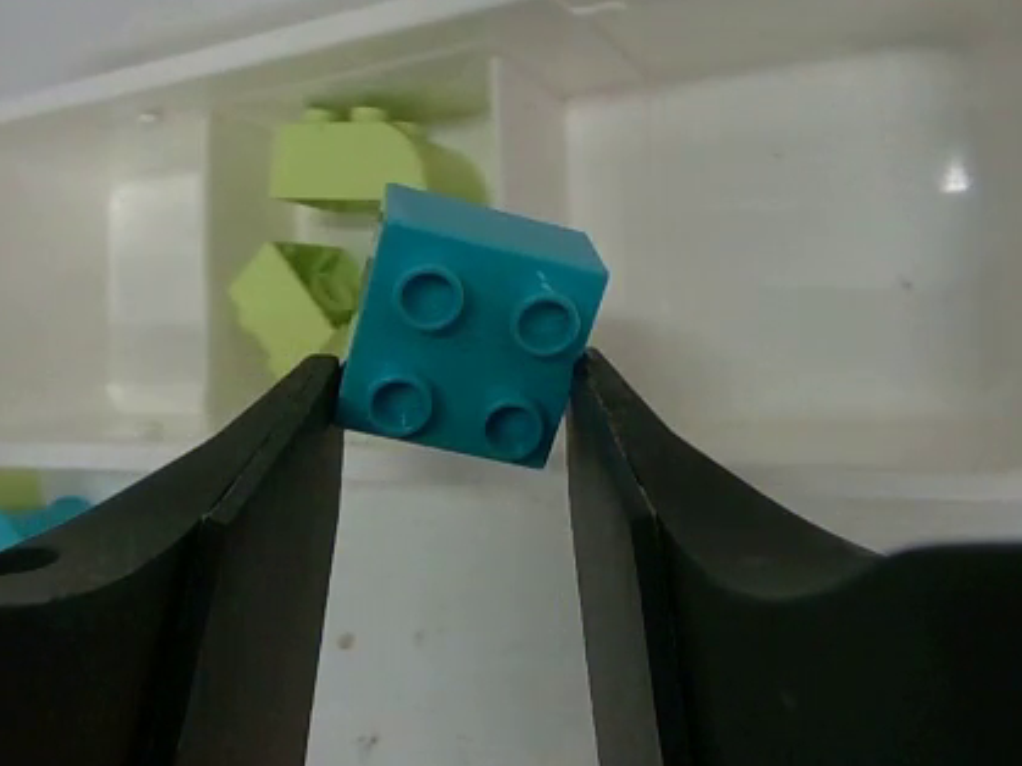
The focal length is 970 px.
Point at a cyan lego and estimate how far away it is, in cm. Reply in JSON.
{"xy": [481, 296], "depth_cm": 12.8}
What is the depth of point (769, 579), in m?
0.063
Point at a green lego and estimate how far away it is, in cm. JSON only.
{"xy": [335, 162], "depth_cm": 23.6}
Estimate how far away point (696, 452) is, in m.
0.100
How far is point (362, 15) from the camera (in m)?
0.205
